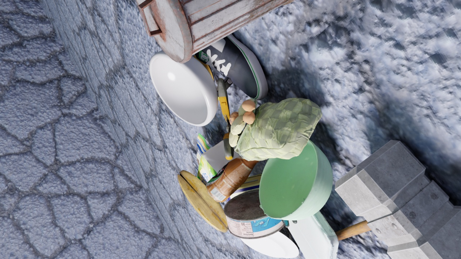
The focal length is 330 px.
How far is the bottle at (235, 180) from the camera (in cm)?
73.9
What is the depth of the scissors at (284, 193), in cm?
66.2
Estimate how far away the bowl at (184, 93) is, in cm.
69.2
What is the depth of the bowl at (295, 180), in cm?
58.3
